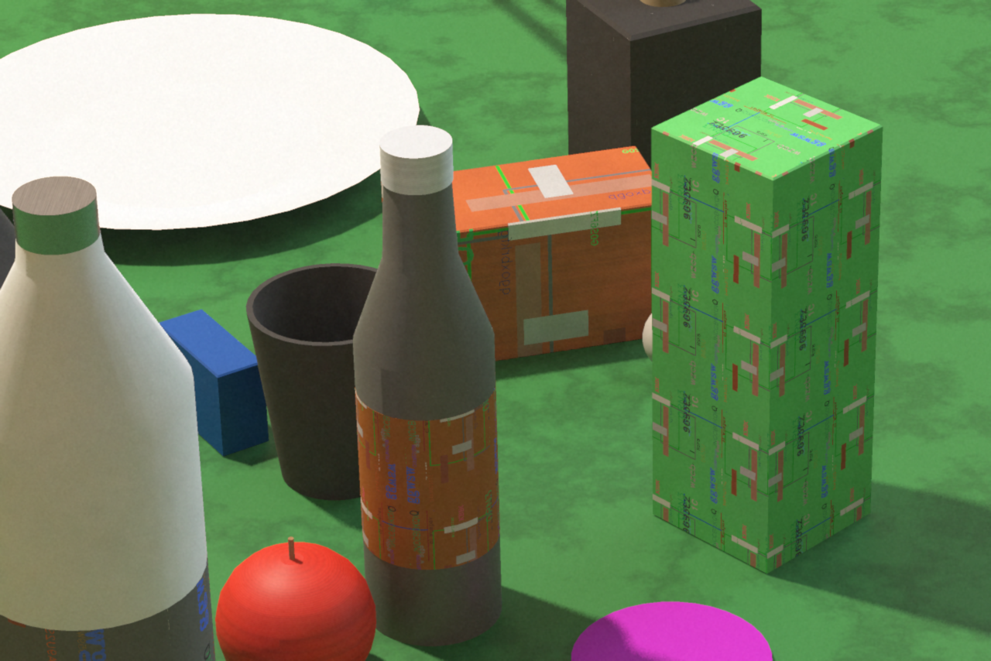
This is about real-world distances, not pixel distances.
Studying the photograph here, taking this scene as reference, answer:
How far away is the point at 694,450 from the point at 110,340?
409 millimetres

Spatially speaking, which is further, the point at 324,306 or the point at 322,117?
the point at 322,117

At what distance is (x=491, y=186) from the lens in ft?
5.82

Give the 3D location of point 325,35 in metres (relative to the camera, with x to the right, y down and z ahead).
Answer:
(-0.098, -0.170, 2.064)

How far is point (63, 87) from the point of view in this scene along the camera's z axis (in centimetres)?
203.7

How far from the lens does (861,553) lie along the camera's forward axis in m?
1.62

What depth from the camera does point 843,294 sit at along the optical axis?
1572mm

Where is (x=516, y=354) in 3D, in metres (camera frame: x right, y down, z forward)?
(0.011, 0.012, 1.777)

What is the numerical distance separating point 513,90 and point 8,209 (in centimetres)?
30.3

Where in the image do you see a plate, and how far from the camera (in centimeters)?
(199, 116), 201.3 centimeters

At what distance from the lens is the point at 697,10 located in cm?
186.2

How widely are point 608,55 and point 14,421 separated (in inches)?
25.89

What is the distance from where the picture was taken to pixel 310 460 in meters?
1.66

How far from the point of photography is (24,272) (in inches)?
50.04

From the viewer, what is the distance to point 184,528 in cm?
131.4

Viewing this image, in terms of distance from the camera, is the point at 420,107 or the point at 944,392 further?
the point at 420,107

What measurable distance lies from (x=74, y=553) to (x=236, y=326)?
530 millimetres

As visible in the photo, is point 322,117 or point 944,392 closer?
point 944,392
